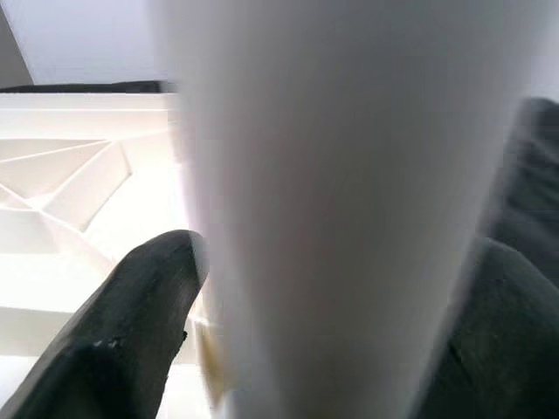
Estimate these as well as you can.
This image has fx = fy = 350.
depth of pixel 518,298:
2.5 inches
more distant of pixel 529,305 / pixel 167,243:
pixel 167,243
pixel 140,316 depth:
2.4 inches
